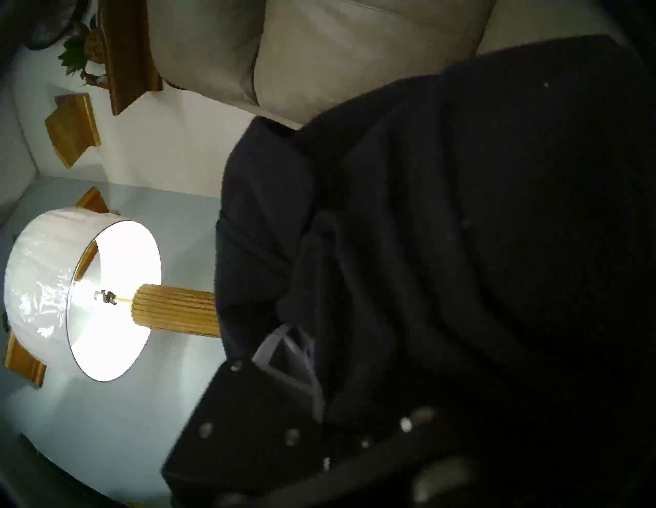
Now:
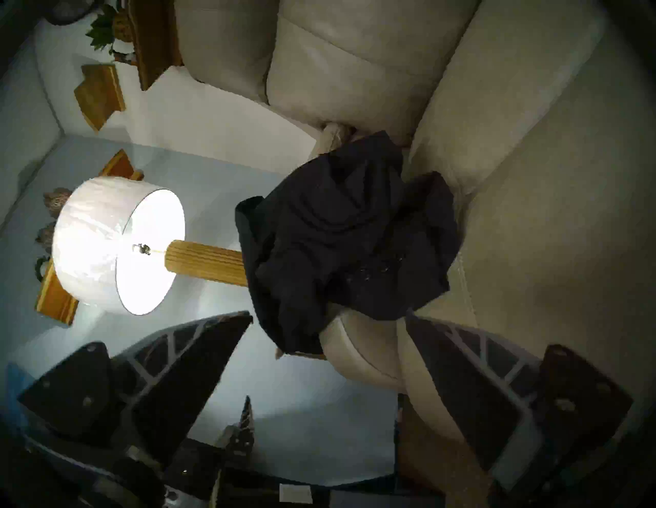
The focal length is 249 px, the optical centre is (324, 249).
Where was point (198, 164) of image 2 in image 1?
[179, 201]
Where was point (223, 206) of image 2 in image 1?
[207, 246]
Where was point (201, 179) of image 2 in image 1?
[183, 216]
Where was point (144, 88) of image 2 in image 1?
[116, 112]
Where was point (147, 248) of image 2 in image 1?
[112, 296]
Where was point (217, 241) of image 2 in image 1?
[202, 284]
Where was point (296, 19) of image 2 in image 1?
out of view
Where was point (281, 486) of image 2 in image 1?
out of view
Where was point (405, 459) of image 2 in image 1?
out of view
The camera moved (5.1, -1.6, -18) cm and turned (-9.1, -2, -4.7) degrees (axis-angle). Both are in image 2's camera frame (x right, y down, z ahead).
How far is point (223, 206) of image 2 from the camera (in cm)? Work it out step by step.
Same point in image 1: (207, 246)
Lens distortion: small
Without the rotation = (207, 246) rotated by (9.1, 2, 4.7) degrees = (218, 197)
Parallax in y = 197 − 206 = -9 px, too small to triangulate
Depth by eye ≈ 139.2 cm
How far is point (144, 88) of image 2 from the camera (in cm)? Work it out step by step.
Same point in image 1: (116, 112)
Lens distortion: too large to triangulate
Depth by eye ≈ 87.1 cm
